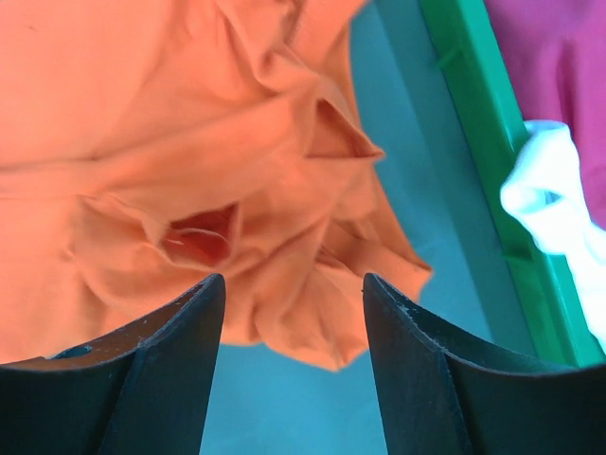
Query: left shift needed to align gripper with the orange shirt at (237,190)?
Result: Yes
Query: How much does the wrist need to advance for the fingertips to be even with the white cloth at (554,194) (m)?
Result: About 0.038m
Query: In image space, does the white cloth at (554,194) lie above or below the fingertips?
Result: Above
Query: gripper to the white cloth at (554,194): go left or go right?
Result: Right
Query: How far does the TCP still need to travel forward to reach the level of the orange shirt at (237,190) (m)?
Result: About 0.061m
